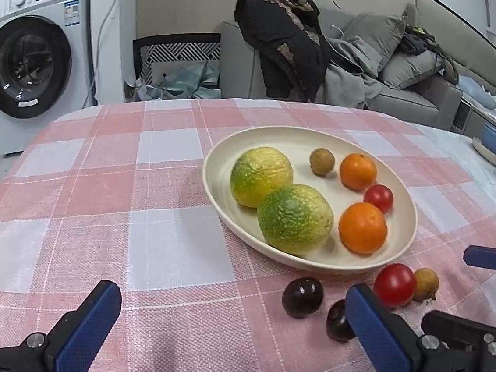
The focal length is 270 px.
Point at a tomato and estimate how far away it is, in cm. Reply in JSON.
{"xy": [378, 198], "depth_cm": 21.2}
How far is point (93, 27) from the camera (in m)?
0.81
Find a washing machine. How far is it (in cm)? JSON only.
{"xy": [30, 62], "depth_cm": 95.9}
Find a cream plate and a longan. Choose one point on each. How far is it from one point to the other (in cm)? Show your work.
Cream plate: pixel (284, 141), depth ≈ 29.6 cm
Longan: pixel (322, 161), depth ≈ 25.1 cm
Gap across the image ≈ 4.2 cm
Depth gap = 29.6 − 25.1 = 4.5 cm
Total distance = √(gap across the image² + depth gap²) = √(4.2² + 4.5²) = 6.2 cm
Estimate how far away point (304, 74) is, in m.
0.83
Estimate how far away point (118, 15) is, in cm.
81.6
